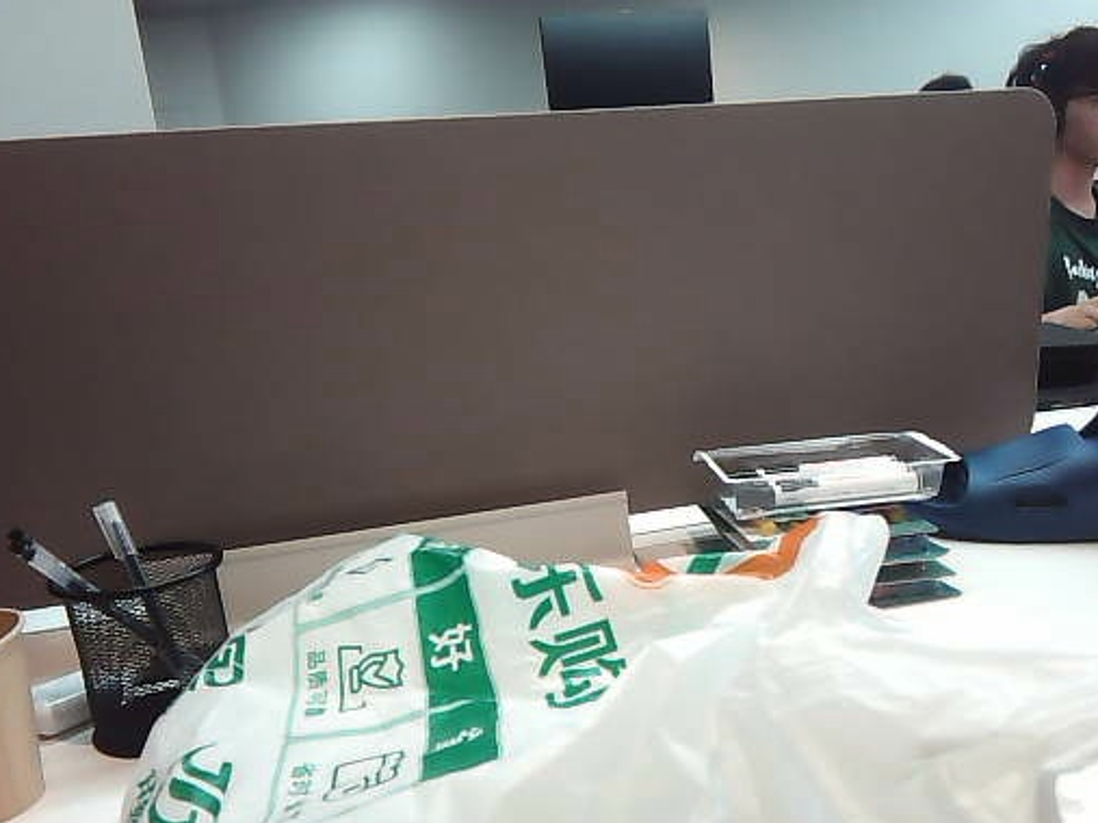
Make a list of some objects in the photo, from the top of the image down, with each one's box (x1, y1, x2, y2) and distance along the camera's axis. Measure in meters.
- black monitor: [539, 11, 713, 110]; 3.810 m
- clear plastic box: [693, 431, 959, 518]; 0.738 m
- pen: [93, 500, 201, 676]; 0.588 m
- pen: [9, 528, 165, 652]; 0.534 m
- black mesh pen holder: [50, 541, 227, 758]; 0.543 m

